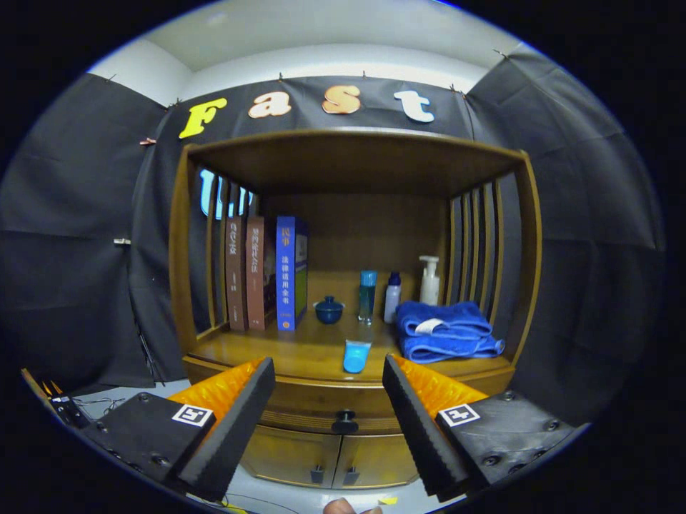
Between the countertop near (296, 353) and the dark round knob near (344, 421), which is further from where the shot was taken? Answer: countertop
depth from camera for the small dark blue lidded bowl near (329, 309)
Give it in m. Leave out the unit. Answer: 0.497
In the actual world, the shut drawer near (314, 415) is how far from the small dark blue lidded bowl near (329, 309), in m? Leave out the unit. Answer: 0.274
